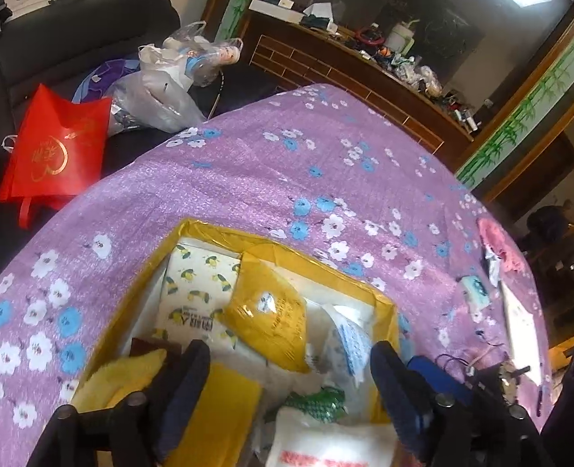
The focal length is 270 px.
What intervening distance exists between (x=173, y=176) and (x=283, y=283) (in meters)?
0.14

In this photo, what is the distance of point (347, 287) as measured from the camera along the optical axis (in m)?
0.21

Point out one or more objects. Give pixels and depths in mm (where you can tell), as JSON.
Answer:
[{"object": "yellow cloth", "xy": [126, 378], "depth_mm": 98}, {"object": "red bag", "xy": [54, 151]}, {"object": "lemon-print pack", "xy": [201, 293], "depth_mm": 170}, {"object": "yellow cracker pack", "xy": [270, 315], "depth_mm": 158}, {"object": "open yellow box", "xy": [295, 249]}]

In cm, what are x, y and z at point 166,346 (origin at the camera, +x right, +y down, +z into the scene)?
(-7.1, 6.4, 13.9)

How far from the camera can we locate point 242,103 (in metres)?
0.98

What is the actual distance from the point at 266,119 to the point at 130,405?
39.1 centimetres

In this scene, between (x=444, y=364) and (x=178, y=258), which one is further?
(x=444, y=364)

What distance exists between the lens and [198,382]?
85mm

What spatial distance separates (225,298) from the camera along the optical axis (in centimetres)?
17.6

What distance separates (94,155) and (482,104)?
1540mm

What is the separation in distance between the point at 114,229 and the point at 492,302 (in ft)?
1.85

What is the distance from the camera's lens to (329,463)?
0.353ft

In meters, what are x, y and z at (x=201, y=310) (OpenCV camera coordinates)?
(-0.055, 0.048, 0.163)

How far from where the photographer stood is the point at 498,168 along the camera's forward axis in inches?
43.37

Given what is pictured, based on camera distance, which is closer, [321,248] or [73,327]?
[73,327]

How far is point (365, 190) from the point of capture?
1.282 feet

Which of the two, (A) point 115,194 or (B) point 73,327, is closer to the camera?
(B) point 73,327

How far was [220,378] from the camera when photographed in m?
0.12
